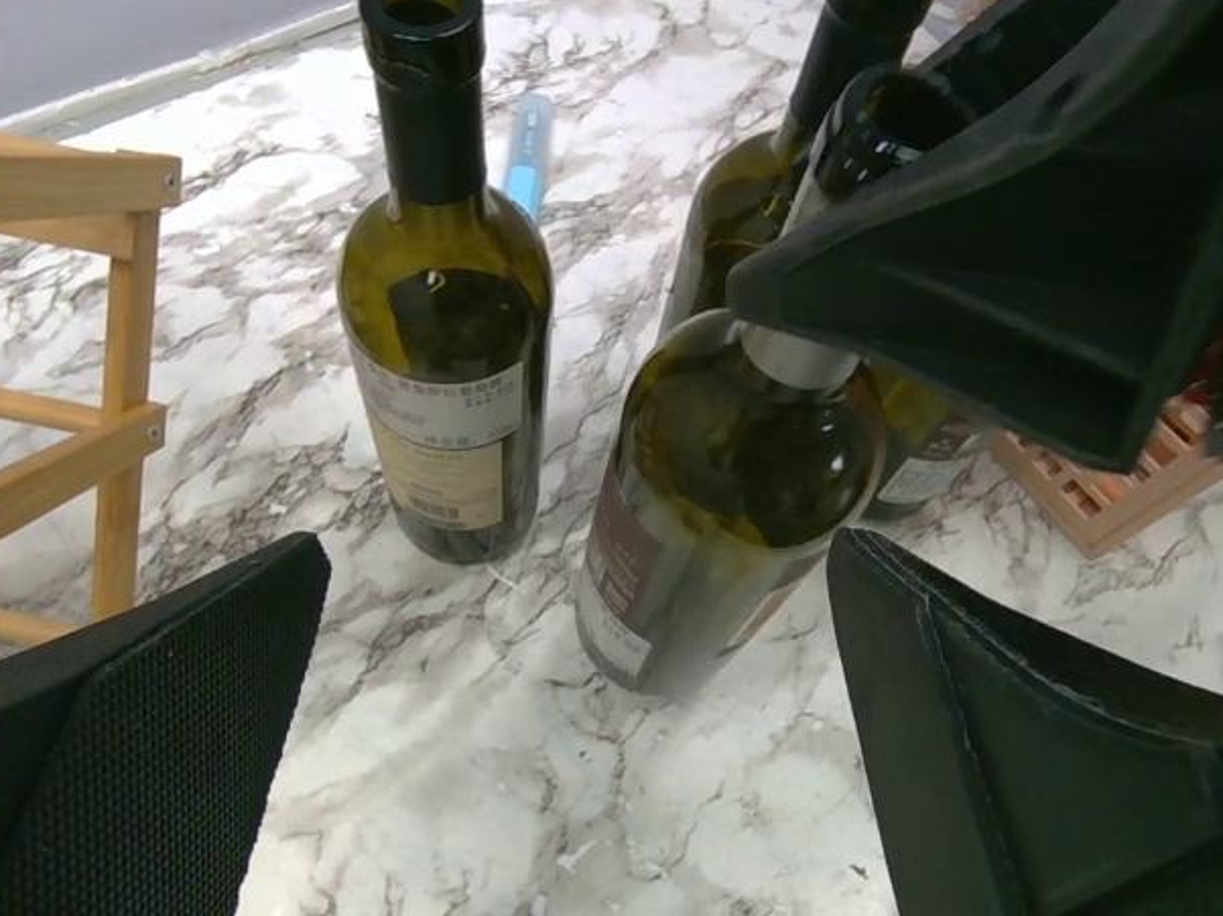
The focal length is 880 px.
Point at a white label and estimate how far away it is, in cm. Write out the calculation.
Location: (624, 650)
Opposite edges: (581, 583), (639, 672)
Span in the image = √((639 - 581)² + (672 - 583)²) = 106 px
Real span ≈ 4.2 cm
Distance from the camera = focal length × real span / span in the image = 880 × 4.2 / 106 = 34.9 cm
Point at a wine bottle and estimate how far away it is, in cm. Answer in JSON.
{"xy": [750, 443], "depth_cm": 22.5}
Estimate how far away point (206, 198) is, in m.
0.542
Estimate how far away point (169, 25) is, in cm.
58.1
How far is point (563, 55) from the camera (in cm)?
63.7
